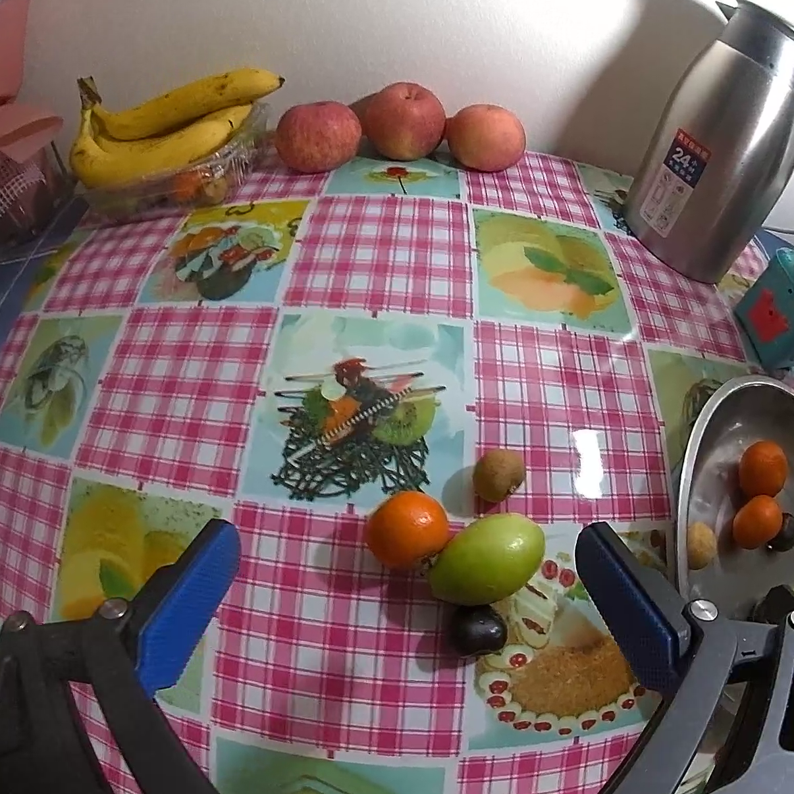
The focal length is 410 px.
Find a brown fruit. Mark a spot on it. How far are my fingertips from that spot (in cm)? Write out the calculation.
Where the fingertips would meet: pixel (404, 509), depth ≈ 13.1 cm
Brown fruit: pixel (498, 470), depth ≈ 18.3 cm
Ahead = object depth - fingertip depth = 18.3 - 13.1 = 5.2 cm
Right of the fingertips ≈ 4.4 cm
Down from the fingertips ≈ -0.4 cm
Total distance = √(ahead² + right² + down²) = √(5.2² + 4.4² + (-0.4)²) = 6.8 cm
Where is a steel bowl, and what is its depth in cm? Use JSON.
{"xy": [746, 411], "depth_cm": 21.0}
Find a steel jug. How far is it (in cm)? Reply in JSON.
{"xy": [702, 143], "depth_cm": 19.6}
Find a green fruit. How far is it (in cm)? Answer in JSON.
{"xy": [494, 556], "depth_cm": 15.5}
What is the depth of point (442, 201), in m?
0.302
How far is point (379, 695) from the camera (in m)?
0.154
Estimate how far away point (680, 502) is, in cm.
16.7
